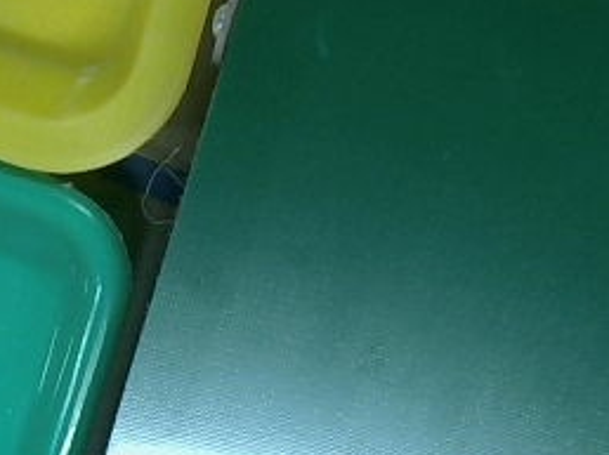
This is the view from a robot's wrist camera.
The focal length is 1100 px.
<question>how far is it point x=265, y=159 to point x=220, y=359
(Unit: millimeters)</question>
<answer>49 millimeters.</answer>
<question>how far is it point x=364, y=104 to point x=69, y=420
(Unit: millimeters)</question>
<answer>137 millimeters.</answer>
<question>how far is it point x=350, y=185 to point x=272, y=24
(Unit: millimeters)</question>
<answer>39 millimeters.</answer>
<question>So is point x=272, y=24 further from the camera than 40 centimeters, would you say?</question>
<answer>No.</answer>
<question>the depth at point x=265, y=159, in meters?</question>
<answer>0.251 meters.</answer>
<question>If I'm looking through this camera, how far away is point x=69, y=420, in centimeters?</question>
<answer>31.9 centimeters.</answer>
